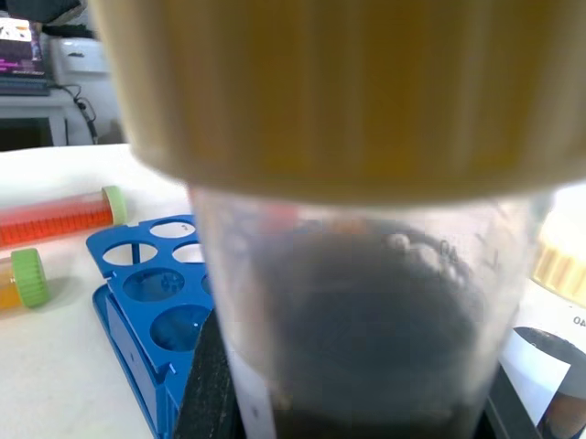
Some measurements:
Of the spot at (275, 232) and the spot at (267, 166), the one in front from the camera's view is the spot at (275, 232).
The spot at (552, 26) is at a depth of 10.4 centimetres.
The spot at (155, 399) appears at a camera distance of 13.6 centimetres.
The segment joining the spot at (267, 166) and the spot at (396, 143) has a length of 3.8 centimetres.
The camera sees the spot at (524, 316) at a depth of 10.7 centimetres.
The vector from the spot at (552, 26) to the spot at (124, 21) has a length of 12.4 centimetres.
